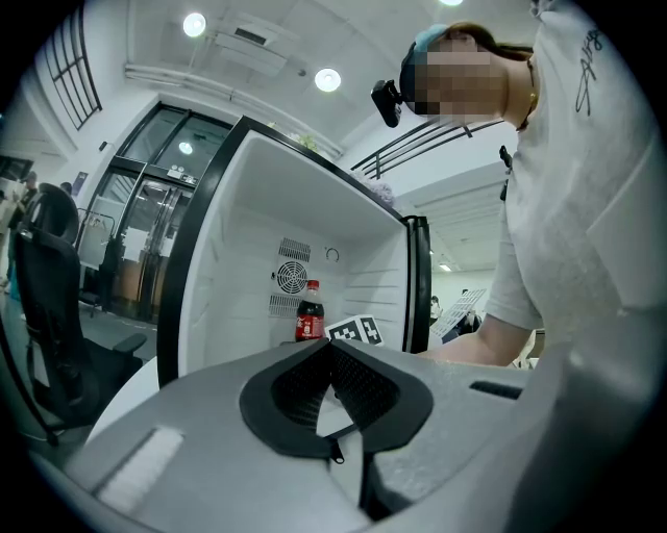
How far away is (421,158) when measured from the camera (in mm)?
1844

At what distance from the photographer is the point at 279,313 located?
0.370 metres

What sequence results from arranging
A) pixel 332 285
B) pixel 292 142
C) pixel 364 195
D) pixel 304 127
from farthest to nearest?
1. pixel 304 127
2. pixel 332 285
3. pixel 364 195
4. pixel 292 142

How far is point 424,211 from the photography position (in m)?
2.444

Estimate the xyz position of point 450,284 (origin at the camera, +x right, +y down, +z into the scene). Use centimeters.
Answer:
(407.0, 70.9, 466.9)

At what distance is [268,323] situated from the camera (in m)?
0.350

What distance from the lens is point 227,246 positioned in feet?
1.015

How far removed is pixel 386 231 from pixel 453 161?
2091 mm

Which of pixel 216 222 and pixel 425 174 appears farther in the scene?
pixel 425 174

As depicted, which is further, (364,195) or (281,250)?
(281,250)

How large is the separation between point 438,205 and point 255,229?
9.253ft

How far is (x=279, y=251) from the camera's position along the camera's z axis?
389mm

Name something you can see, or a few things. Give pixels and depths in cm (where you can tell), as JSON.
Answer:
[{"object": "white fridge", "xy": [250, 229], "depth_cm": 34.7}, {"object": "bottle", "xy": [307, 313], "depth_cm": 32.5}, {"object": "black chair", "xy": [47, 280]}]

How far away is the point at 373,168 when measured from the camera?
8.524 feet

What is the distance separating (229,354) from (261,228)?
0.996ft

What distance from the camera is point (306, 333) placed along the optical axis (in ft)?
1.031

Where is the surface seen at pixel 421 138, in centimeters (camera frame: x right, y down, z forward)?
(138.2, -195.7, 187.0)

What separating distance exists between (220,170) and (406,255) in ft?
1.264
